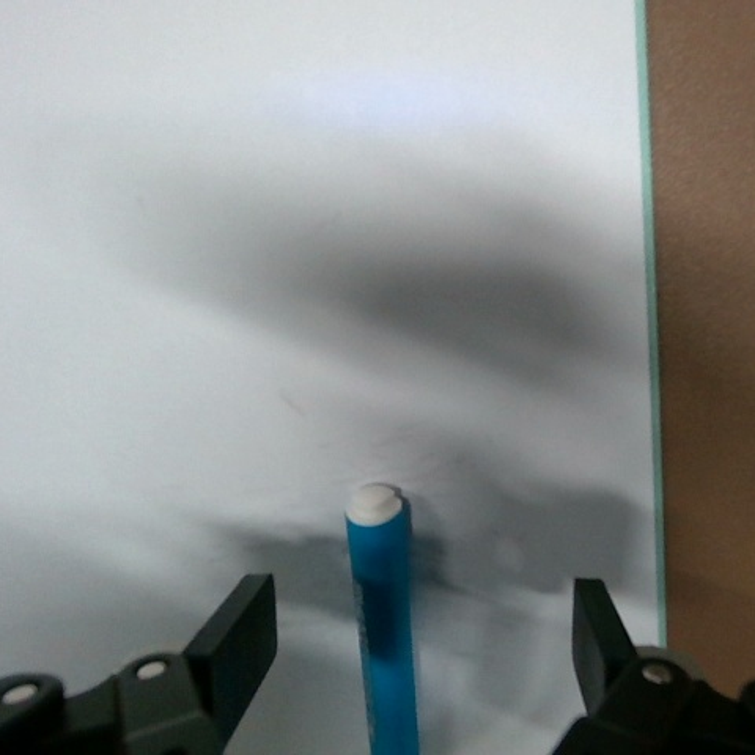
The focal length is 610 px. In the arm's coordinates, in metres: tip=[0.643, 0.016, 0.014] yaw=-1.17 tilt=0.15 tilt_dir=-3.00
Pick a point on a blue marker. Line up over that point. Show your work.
Blue marker: at (376, 515)
Where the gripper would land: (433, 572)
Error right in the image ≈ -0.014 m
Error up in the image ≈ 0.023 m
Image right, in the arm's axes = (cos(yaw), sin(yaw)) = (cos(-1.17), sin(-1.17)) = (0.390, -0.921)
Image up, in the arm's axes = (-sin(yaw), cos(yaw)) = (0.921, 0.390)
Move = error right × image right + error up × image up = -0.014 × (0.390, -0.921) + 0.023 × (0.921, 0.390) = (0.016, 0.022) m
New position = tip + move = (0.643, 0.016) + (0.016, 0.022) = (0.659, 0.038) m
Distance to move = √(0.016² + 0.022²) = 0.027 m
Already lined up (within 0.02 m)? 0.027 ≥ 0.02, so no
